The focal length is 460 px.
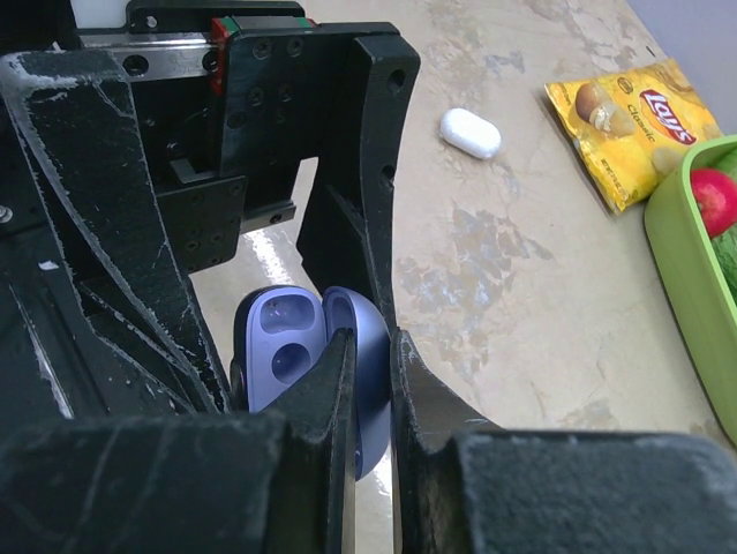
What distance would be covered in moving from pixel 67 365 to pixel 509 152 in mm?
455

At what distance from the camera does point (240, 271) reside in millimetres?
385

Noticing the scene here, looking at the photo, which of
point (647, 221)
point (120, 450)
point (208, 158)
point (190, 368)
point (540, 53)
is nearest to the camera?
point (120, 450)

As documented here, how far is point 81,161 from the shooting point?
0.328 feet

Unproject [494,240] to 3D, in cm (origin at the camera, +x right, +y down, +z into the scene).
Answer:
(12.7, -3.7, 45.6)

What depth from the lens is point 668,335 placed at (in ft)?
1.557

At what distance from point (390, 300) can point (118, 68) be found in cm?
11.0

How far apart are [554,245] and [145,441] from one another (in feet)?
1.610

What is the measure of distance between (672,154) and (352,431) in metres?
0.573

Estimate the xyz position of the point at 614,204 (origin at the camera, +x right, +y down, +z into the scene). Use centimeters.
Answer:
(26.9, -7.9, 48.9)

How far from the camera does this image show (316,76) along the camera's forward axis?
0.462 feet

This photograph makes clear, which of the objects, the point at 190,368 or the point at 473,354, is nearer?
the point at 190,368

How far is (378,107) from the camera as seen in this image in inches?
5.75

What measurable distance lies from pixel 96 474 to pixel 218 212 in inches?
5.58

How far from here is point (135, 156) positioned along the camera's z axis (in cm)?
10.7

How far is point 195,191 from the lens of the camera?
150 mm

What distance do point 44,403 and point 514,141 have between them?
494 millimetres

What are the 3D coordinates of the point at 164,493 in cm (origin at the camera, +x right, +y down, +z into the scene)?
(-1.4, 1.5, 3.1)

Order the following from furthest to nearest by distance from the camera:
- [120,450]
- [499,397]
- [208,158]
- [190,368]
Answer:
[499,397], [208,158], [190,368], [120,450]

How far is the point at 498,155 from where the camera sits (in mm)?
491

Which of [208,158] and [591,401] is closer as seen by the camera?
[208,158]

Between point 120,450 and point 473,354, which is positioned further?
point 473,354

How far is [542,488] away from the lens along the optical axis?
3.0cm
